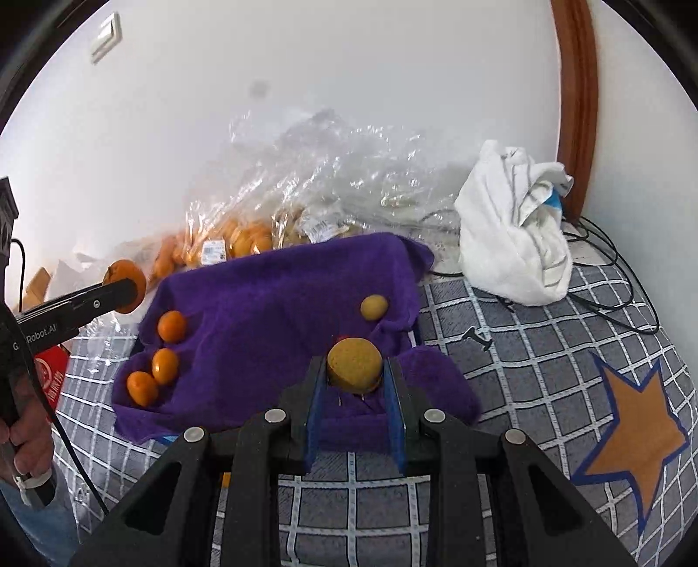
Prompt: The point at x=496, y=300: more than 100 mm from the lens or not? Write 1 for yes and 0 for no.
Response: 1

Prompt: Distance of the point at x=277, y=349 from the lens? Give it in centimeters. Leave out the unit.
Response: 25.2

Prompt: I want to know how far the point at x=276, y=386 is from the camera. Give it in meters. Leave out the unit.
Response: 0.224

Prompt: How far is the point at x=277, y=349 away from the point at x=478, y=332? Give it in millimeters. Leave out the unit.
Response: 191

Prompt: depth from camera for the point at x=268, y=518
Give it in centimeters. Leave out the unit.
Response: 4.1

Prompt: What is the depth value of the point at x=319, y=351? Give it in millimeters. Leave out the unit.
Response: 240

